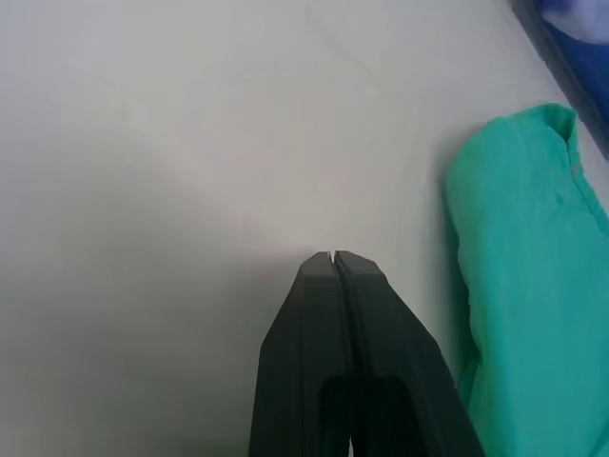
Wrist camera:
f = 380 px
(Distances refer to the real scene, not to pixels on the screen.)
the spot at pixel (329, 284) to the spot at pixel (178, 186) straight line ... 4.3 centimetres
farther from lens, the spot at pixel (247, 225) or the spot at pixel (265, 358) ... the spot at pixel (247, 225)
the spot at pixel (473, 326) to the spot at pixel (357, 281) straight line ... 8.3 centimetres
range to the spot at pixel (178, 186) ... 9.0 centimetres
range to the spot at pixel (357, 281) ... 7.4 centimetres
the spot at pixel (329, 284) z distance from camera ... 7.5 centimetres
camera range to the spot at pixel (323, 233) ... 11.3 centimetres
